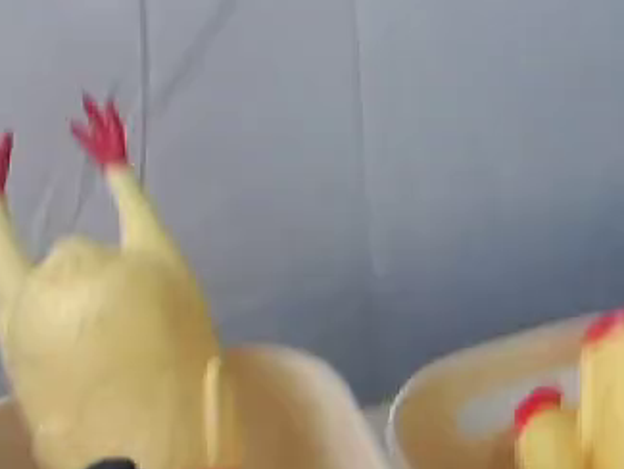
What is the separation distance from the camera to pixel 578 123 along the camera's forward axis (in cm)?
68.9

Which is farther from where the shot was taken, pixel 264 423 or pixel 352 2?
pixel 352 2

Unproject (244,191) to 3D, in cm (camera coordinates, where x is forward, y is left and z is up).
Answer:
(65.1, 4.5, 2.9)

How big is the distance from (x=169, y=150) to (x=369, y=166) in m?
0.137

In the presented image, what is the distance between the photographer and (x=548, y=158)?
69.7cm

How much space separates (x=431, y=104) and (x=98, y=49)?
0.219 meters

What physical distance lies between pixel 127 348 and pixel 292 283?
328 mm

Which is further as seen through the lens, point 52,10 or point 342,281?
point 342,281

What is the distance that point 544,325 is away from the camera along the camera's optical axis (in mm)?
786

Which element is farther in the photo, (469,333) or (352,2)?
(469,333)

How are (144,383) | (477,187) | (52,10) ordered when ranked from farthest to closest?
(477,187) → (52,10) → (144,383)

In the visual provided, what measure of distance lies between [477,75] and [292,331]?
235mm

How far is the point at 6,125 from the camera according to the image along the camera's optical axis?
0.594m

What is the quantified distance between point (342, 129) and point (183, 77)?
0.112m

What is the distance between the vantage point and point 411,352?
2.496ft

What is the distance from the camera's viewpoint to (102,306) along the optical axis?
385 mm

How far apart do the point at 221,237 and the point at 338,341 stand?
0.136 m

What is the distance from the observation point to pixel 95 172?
0.623m

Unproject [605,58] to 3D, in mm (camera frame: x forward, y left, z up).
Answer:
(665, -209, 125)

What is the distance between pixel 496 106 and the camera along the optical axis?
662 millimetres

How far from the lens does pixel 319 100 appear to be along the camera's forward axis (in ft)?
2.065

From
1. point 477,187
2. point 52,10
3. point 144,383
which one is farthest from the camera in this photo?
point 477,187

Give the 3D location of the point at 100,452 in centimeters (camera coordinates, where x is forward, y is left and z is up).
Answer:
(34.1, 7.4, -7.7)
